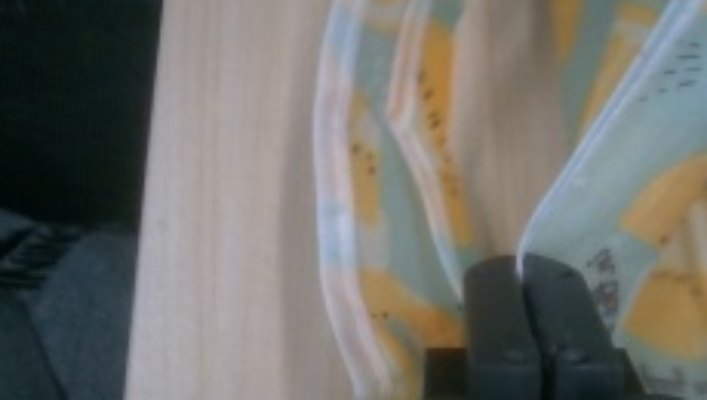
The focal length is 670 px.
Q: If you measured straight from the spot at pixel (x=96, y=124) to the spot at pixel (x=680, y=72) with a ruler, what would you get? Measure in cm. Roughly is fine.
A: About 27cm
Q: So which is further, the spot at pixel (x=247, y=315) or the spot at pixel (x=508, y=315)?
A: The spot at pixel (x=247, y=315)
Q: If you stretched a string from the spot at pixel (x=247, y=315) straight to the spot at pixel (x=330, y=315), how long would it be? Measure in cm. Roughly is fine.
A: About 2cm
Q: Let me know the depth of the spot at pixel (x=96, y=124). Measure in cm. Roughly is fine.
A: About 31cm
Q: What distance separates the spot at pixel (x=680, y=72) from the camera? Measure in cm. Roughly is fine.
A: About 9cm
